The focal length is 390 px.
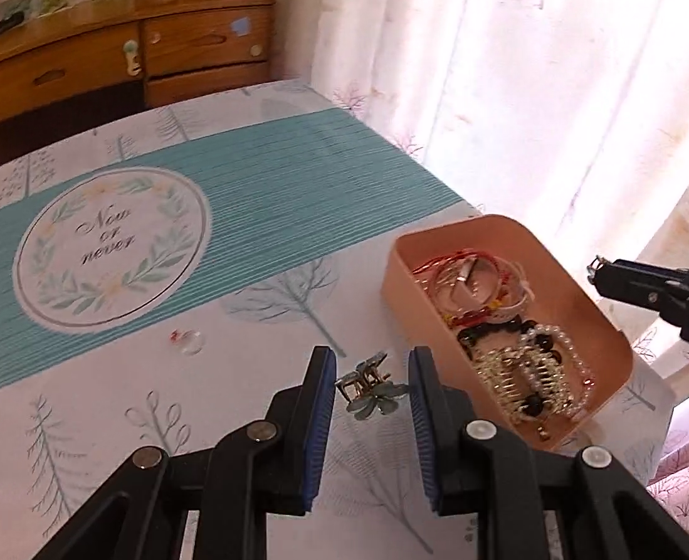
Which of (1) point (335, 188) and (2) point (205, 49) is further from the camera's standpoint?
(2) point (205, 49)

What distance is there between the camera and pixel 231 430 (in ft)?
0.714

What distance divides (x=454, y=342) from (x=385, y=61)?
20.41 inches

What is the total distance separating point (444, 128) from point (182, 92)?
0.745 metres

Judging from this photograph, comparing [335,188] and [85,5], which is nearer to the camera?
[335,188]

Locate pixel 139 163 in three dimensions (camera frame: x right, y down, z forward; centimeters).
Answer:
(-23.2, -12.5, 37.4)

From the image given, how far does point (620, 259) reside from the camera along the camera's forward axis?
0.172 metres

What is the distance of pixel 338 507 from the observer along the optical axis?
0.195m

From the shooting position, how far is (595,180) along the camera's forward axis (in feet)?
1.085

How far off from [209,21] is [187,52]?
96 mm

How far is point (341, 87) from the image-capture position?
719 mm

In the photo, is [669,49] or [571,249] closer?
[669,49]

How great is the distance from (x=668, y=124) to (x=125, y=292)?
0.495 metres

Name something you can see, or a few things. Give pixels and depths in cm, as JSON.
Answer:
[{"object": "teal flower clip", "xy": [374, 394], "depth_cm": 12.3}, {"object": "wooden desk", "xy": [69, 69], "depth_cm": 65.0}, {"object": "flowered curtain", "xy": [571, 46], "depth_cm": 31.8}, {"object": "pink box", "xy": [509, 226], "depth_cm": 30.9}]

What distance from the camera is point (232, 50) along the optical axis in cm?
84.7

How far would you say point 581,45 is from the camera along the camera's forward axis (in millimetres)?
310

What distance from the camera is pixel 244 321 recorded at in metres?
0.270

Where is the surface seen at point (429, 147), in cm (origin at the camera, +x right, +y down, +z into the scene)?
(12.2, -19.2, 52.3)
